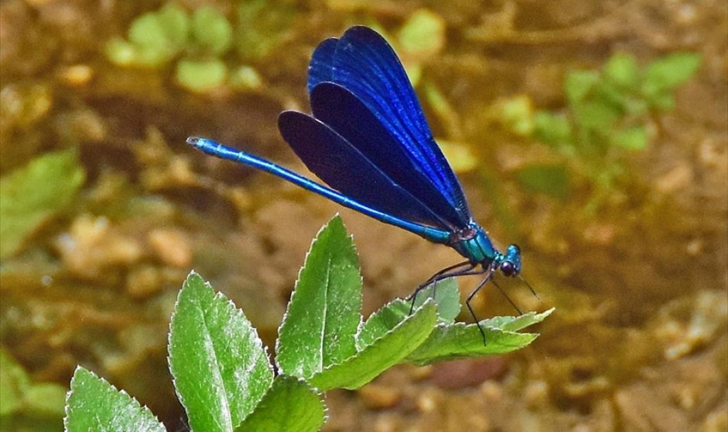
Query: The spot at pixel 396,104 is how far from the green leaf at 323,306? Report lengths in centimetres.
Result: about 4.2cm
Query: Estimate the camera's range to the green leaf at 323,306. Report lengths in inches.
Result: about 5.5in
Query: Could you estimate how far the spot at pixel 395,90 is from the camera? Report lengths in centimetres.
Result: about 16.7cm
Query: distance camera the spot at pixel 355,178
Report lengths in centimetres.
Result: about 17.2cm
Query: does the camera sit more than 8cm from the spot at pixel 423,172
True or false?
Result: true
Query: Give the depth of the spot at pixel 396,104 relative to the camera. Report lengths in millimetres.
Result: about 169mm
